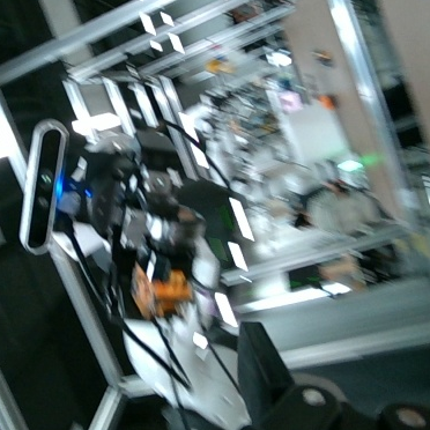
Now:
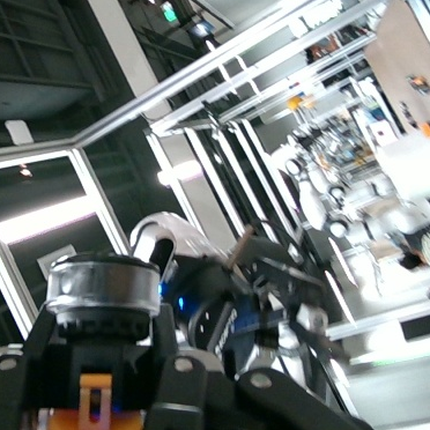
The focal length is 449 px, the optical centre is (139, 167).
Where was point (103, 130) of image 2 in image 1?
[19, 68]
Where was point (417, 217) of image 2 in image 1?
[308, 181]
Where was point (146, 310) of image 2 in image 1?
moved
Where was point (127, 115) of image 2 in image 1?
[46, 56]
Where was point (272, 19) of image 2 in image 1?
out of view
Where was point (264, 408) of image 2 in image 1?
on the gripper
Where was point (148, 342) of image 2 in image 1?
moved
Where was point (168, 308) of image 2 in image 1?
moved
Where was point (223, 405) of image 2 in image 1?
on the gripper
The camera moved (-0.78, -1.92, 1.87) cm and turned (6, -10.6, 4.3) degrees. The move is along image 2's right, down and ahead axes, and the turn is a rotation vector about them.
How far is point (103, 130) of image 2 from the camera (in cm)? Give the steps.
Match in image 1: (19, 68)
Lens distortion: small
With the camera's turn undone = (19, 68) rotated by (-6, 10.6, -4.3) degrees = (101, 125)
Disparity in y = 125 - 130 = -5 px, too small to triangulate
Depth ≈ 145.7 cm
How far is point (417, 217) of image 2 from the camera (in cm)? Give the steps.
Match in image 1: (308, 181)
Lens distortion: small
With the camera's turn undone = (308, 181) rotated by (-6, 10.6, -4.3) degrees = (416, 215)
Disparity in y = 215 - 217 = -2 px, too small to triangulate
Depth ≈ 229.0 cm
